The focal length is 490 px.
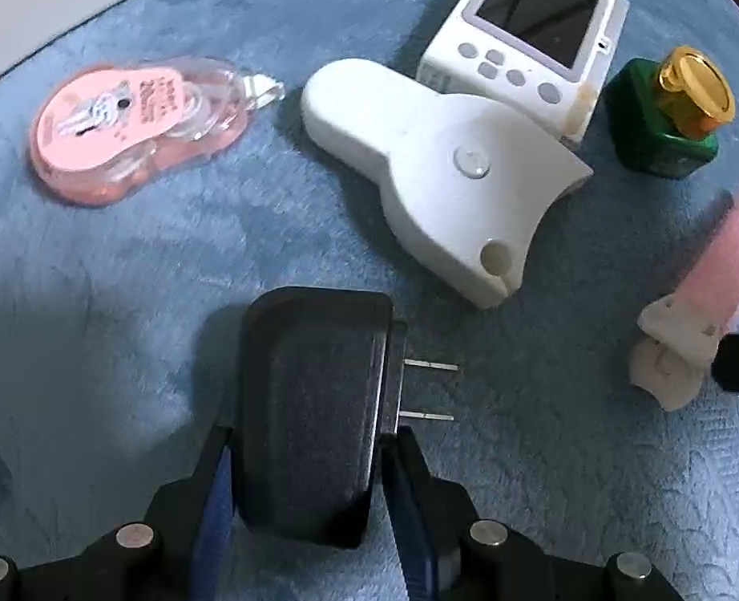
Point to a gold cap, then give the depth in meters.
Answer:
(696, 91), 0.119 meters

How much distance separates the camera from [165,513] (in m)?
0.075

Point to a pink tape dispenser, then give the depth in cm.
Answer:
[131,132], 12.1 cm

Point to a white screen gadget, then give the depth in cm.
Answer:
(531,20), 13.9 cm

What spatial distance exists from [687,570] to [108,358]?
8.04 inches

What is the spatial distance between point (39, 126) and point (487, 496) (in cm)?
17.0

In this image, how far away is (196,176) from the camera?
13.6 cm

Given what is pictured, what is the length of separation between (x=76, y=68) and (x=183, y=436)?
13.3cm

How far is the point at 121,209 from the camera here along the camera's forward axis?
0.131 meters

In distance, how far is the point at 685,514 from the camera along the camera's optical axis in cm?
13.3

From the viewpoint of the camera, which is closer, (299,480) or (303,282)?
(299,480)

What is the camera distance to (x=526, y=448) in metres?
0.131

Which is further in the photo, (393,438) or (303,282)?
(303,282)

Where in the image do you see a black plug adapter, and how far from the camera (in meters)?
[311,405], 0.096 meters

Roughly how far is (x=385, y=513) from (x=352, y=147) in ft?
0.323

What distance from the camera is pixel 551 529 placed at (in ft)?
0.418

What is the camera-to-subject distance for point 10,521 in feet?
0.352

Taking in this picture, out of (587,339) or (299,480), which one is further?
(587,339)

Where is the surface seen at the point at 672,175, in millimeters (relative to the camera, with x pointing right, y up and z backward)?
(114, 46, -155)

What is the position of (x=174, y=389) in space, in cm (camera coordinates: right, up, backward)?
(-5.2, -2.4, -12.3)

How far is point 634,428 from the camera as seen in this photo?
137mm
